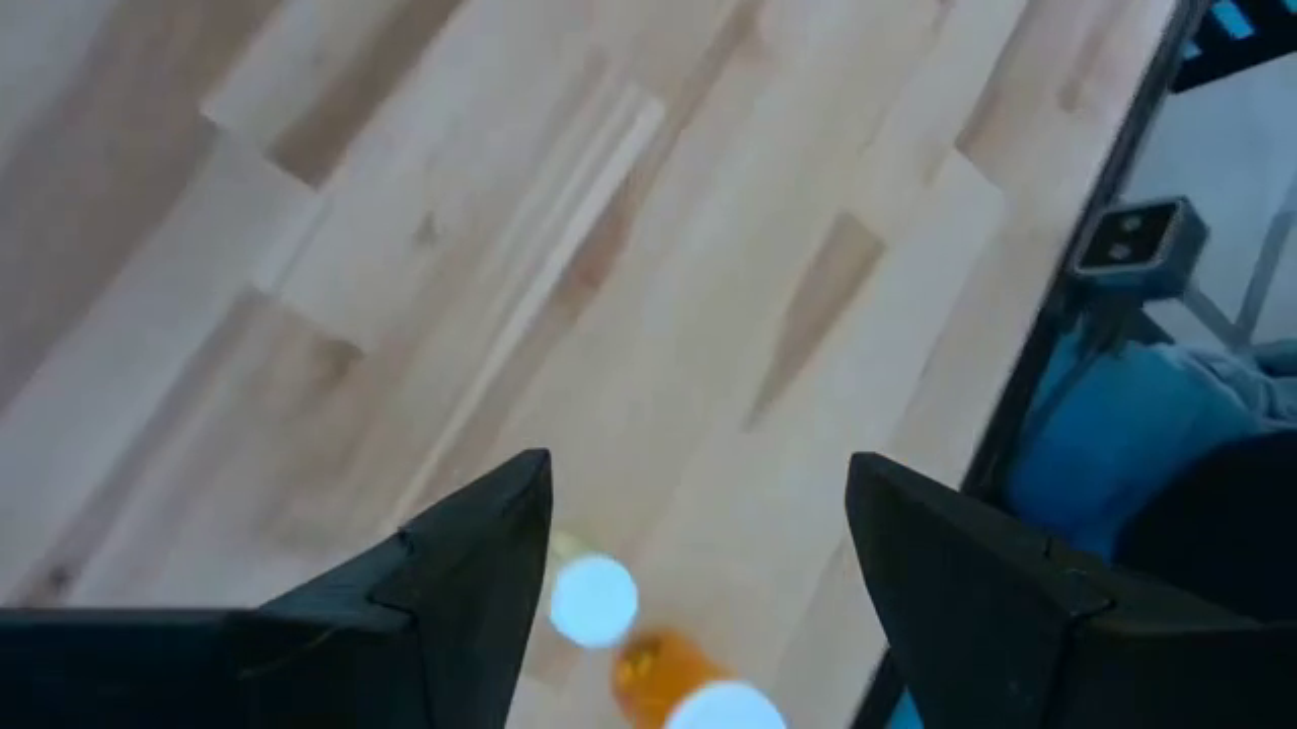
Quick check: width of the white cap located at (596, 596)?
28 mm
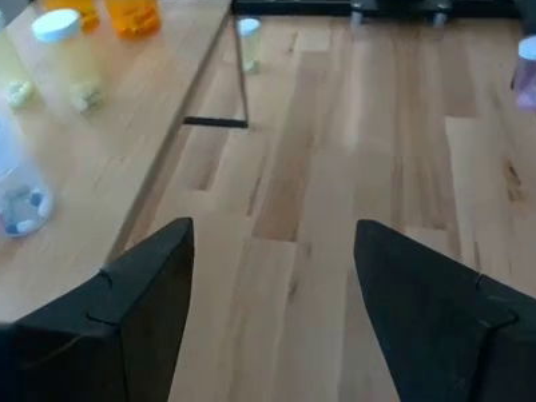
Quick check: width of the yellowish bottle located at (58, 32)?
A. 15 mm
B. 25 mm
B.
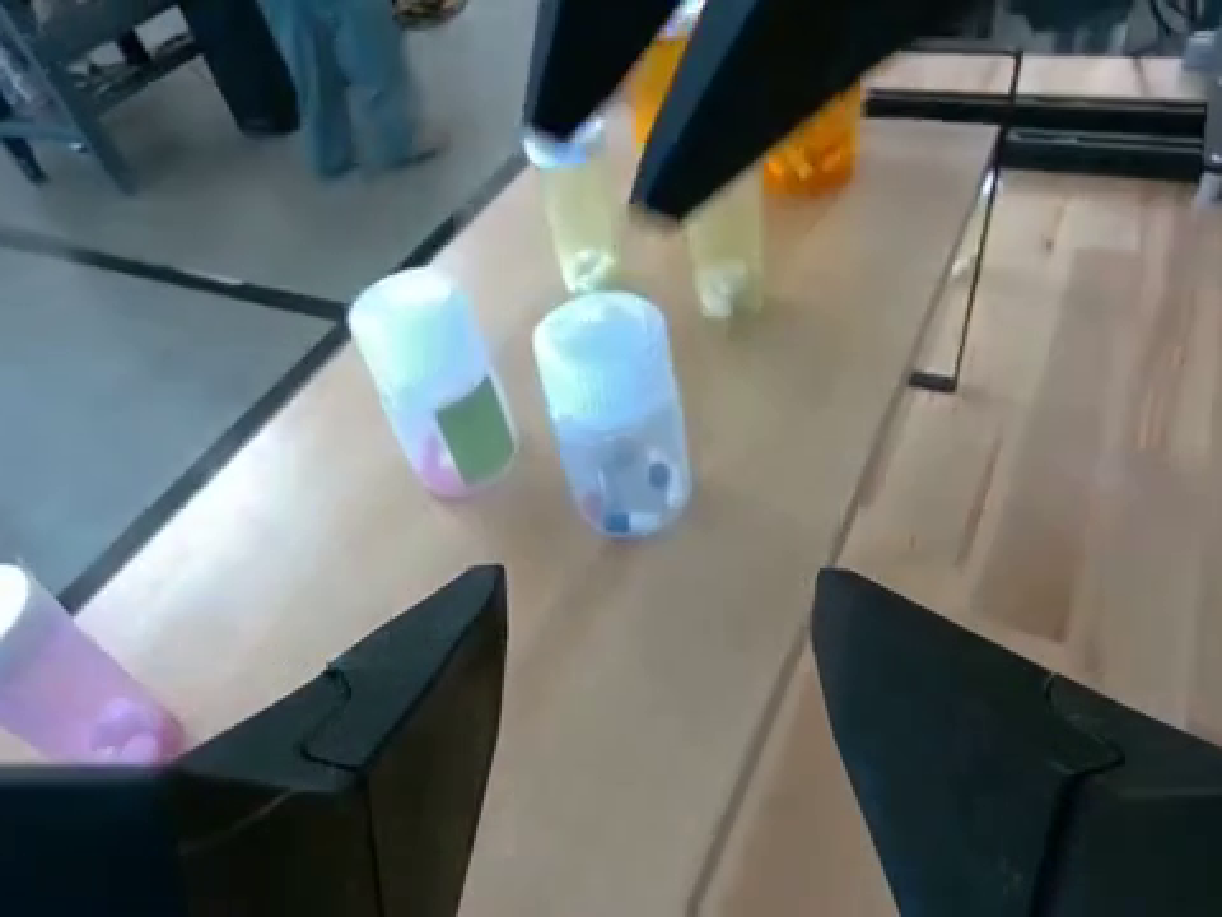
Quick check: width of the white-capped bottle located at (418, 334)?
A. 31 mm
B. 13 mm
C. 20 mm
A.
